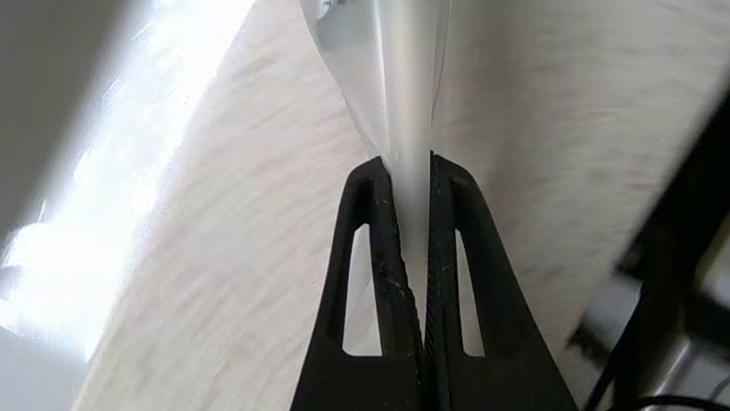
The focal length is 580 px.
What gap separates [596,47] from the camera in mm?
160

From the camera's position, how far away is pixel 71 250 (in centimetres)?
29.8

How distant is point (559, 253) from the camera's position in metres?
0.17

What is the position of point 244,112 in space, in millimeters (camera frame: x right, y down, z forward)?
(-33, -26, 159)

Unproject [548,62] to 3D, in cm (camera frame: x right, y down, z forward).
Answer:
(5.1, -3.9, 16.0)

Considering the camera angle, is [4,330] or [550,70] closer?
[550,70]

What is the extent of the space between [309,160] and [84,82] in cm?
17.6

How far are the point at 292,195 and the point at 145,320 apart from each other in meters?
0.06

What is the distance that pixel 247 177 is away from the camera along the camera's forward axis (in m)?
0.16

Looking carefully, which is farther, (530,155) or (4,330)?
(4,330)

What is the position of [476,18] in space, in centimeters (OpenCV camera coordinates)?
(3.0, -5.1, 15.8)

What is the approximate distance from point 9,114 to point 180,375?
7.25 inches

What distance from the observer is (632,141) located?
0.17 meters

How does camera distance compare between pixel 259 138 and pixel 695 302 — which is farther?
pixel 695 302

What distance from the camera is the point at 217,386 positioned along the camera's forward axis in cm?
17.6

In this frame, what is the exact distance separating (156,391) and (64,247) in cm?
15.5

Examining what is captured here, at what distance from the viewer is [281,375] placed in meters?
0.18

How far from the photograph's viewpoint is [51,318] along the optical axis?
0.993 ft

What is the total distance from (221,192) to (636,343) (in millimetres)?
291

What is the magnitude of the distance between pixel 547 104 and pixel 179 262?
0.373 feet

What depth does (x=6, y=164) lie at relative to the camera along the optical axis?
0.28 m
